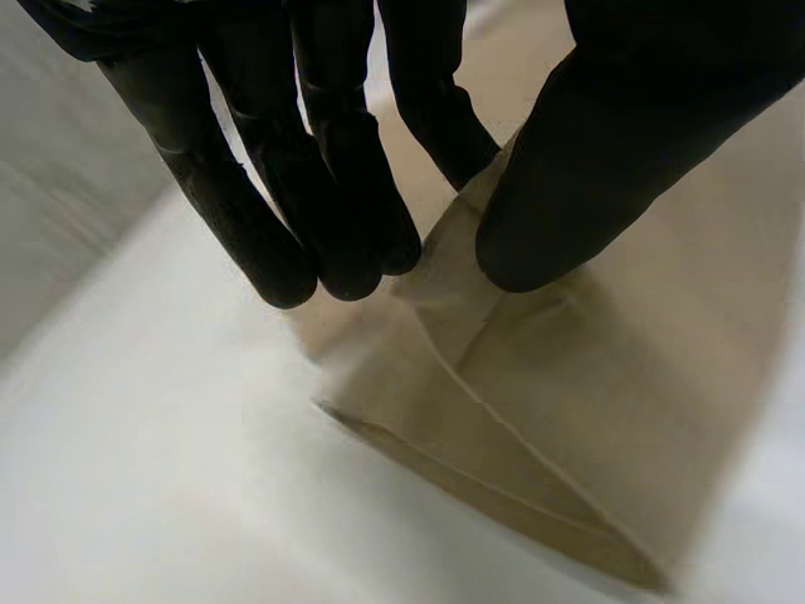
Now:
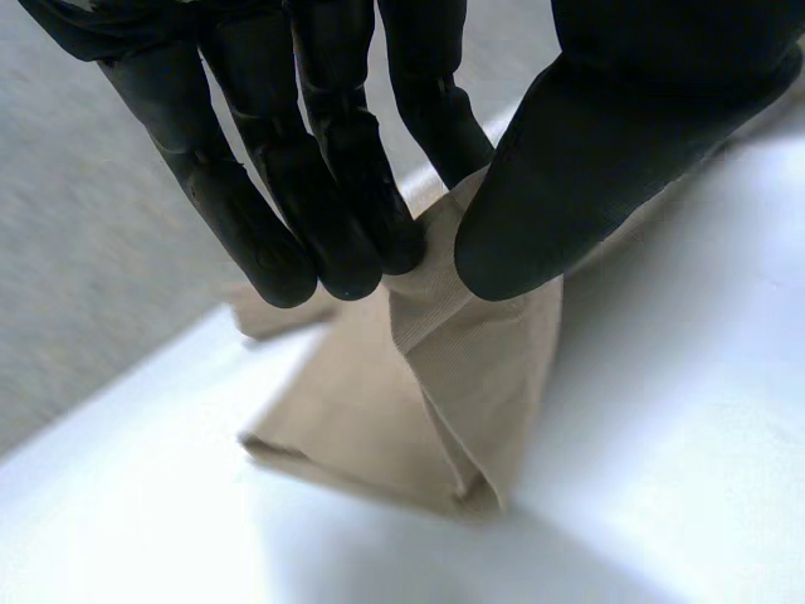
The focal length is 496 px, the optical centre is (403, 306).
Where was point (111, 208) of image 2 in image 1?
out of view
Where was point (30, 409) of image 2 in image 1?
out of view
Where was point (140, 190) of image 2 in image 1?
out of view
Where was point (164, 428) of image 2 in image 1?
[10, 471]
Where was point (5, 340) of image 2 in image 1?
out of view
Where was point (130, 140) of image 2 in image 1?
out of view
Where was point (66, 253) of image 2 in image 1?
out of view
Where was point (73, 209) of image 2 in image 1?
out of view
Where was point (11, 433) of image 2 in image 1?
out of view
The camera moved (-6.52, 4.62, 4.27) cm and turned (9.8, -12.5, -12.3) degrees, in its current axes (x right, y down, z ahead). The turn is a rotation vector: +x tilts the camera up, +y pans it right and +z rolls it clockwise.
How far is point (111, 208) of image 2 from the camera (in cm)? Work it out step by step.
Match in image 1: out of view, so can't triangulate
Depth by eye ≈ 55.9 cm
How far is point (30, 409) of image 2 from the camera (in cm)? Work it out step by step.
Match in image 1: out of view, so can't triangulate
Depth by eye ≈ 53.6 cm
